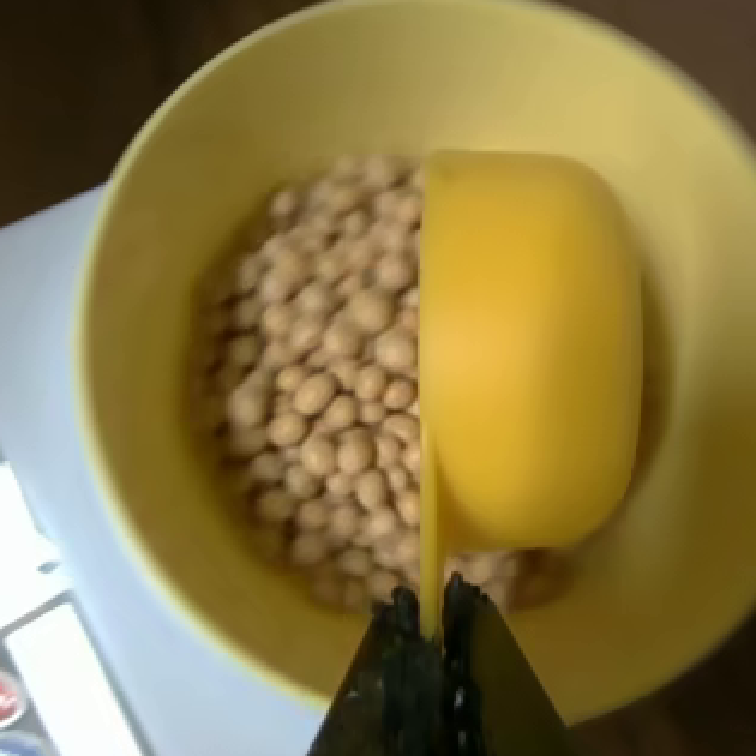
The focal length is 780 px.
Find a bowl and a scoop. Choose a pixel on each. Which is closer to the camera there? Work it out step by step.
Bowl: at (402, 70), depth ~ 14.1 cm
Scoop: at (529, 265), depth ~ 10.8 cm
Compare the depths: 10.8 < 14.1
Closer to the camera: scoop
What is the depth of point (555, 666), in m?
0.131
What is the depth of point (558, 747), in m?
0.062
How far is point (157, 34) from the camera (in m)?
0.213
